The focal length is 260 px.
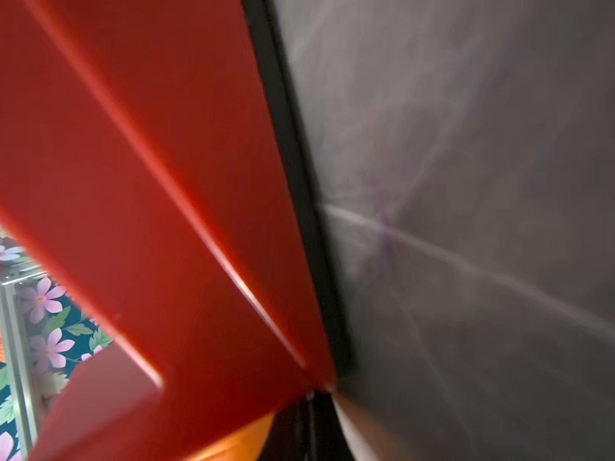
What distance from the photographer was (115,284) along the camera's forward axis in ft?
0.150

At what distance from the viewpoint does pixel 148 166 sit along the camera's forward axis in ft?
0.149

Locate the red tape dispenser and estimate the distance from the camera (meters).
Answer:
(157, 179), 0.046 meters

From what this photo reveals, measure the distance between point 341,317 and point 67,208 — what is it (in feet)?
0.206

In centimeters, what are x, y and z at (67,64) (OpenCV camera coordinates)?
(-3.8, -2.4, 3.9)

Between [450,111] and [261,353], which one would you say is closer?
[450,111]

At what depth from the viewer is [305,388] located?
64mm

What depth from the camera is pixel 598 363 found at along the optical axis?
0.095ft

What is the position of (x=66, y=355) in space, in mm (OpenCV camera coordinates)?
(-595, 288, 637)

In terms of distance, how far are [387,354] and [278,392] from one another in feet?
0.087

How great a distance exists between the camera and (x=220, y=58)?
5.0cm

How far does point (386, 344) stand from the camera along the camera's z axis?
0.059 m

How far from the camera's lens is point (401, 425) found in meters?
0.064

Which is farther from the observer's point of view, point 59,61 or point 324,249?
point 324,249

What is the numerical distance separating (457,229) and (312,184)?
3.5cm

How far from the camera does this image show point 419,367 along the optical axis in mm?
53

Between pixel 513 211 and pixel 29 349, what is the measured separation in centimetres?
93.6

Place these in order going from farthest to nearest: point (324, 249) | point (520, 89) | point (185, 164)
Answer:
point (324, 249) → point (185, 164) → point (520, 89)
